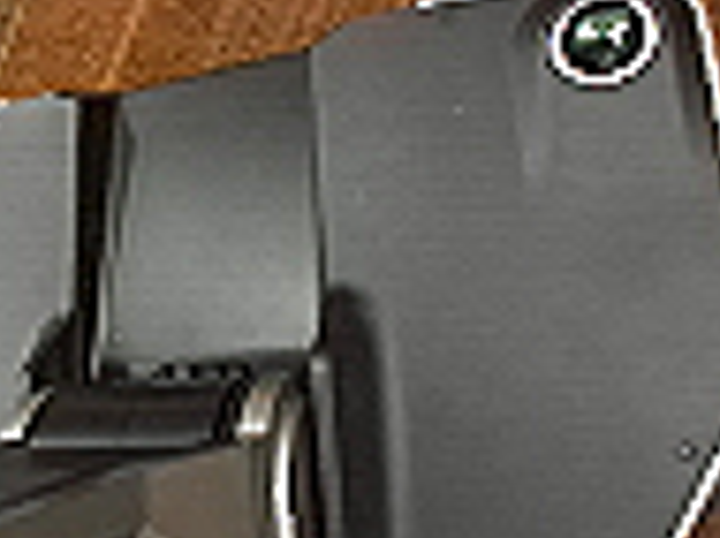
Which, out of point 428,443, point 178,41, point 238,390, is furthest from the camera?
point 178,41

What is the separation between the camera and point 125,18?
0.78m

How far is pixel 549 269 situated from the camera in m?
0.40

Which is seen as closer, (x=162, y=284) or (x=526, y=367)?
(x=526, y=367)

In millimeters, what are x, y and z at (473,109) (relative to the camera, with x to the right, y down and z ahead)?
(66, -95, 422)

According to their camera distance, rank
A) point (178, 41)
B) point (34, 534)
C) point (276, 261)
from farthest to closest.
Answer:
point (178, 41), point (276, 261), point (34, 534)

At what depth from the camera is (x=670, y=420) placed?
15.01 inches

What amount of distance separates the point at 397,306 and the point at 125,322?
0.692 ft

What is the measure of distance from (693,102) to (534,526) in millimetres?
242

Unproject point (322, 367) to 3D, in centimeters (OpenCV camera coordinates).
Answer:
(-2.3, 5.7, 39.5)

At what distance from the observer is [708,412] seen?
0.38 metres

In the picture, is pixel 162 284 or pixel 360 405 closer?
pixel 360 405

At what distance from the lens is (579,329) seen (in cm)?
39.5

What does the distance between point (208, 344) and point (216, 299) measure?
0.03m

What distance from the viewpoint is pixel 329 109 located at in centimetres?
43.9

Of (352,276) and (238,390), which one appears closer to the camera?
(238,390)

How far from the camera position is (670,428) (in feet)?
1.25

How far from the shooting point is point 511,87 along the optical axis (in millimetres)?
419

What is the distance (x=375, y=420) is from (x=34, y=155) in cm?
33.1

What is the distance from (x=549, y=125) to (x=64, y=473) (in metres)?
0.32

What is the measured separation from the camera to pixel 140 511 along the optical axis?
235 mm

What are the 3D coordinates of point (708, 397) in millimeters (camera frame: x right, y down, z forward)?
(175, 66, 380)

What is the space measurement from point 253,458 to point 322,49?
270 millimetres
